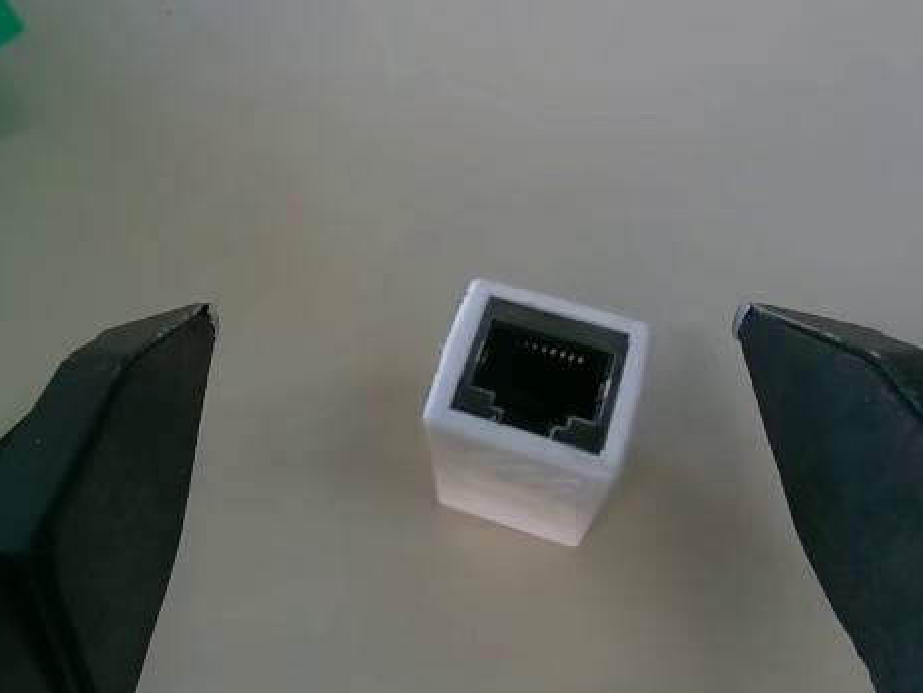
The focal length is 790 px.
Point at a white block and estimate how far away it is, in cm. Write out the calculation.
Pixel: (532, 398)
Opposite edges: (433, 381), (629, 441)
Apparent span = √((629 - 433)² + (441 - 381)²) = 205 px
Real span ≈ 2.2 cm
Depth = focal length · real span / apparent span = 790 · 2.2 / 205 = 8.5 cm
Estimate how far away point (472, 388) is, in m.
0.090
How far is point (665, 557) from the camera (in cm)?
9.7
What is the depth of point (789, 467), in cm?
8.8
